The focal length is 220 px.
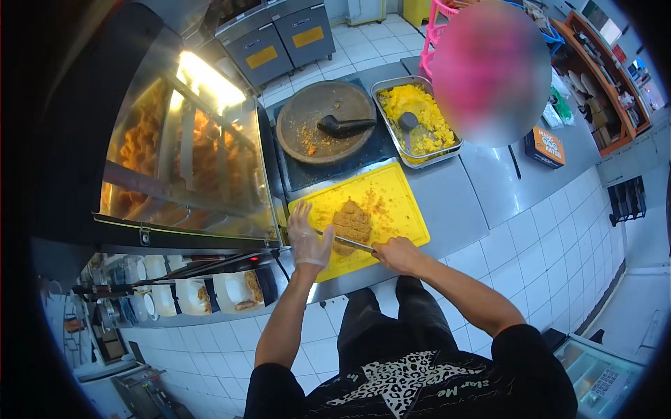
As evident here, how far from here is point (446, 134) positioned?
1.946 ft

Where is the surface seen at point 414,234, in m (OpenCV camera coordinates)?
(0.149, 0.071, 0.562)

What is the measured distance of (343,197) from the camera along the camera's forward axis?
0.598 meters

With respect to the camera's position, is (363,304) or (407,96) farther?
(363,304)

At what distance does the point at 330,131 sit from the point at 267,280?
47.1 cm

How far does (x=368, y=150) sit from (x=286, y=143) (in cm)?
24.4

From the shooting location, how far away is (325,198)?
606mm

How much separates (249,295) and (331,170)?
0.472 metres

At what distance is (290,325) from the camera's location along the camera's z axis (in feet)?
1.247

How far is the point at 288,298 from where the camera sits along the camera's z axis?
405mm

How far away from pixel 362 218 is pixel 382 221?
0.189ft

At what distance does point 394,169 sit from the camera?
2.002 ft

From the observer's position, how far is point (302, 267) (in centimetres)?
44.6

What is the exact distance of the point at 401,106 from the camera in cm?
59.5

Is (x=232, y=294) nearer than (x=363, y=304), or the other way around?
(x=232, y=294)

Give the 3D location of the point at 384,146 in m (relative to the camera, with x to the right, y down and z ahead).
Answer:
(0.075, -0.182, 0.615)

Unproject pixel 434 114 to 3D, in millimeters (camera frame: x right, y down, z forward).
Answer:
(234, -291, 595)

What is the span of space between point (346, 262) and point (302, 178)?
0.284 meters

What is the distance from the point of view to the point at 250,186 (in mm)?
454

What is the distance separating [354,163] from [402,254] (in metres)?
0.307
